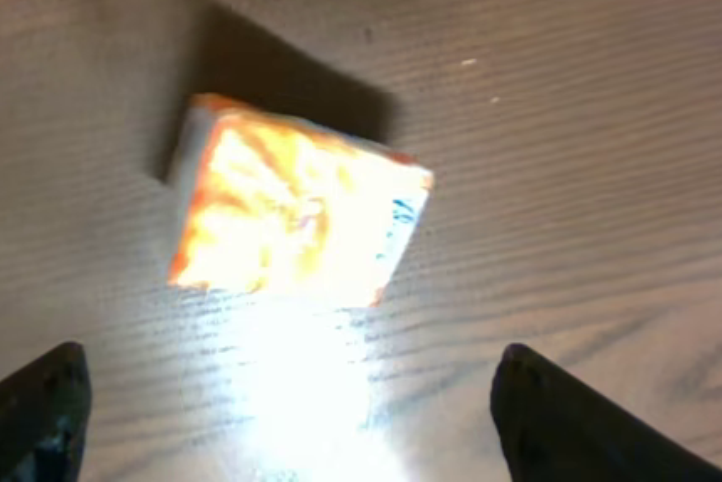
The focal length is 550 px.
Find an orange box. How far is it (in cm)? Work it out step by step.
Position in the image: (303, 199)
Edge pixels: (268, 291), (316, 127)
Size in the image = sqrt((316 - 268)**2 + (291 - 127)**2) = 171 px
Actual size ~ 5.5 cm
Depth = focal length * actual size / size in the image = 550 * 5.5 / 171 = 17.7 cm
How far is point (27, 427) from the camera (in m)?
0.077
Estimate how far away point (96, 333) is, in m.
0.204
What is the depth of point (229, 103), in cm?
17.2
